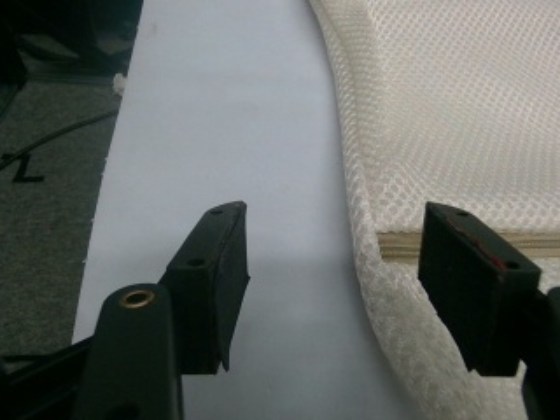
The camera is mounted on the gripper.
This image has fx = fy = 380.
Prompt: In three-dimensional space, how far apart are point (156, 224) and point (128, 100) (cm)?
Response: 7.2

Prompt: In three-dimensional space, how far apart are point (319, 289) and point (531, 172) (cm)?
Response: 11.9

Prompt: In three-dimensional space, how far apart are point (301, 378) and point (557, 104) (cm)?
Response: 20.3

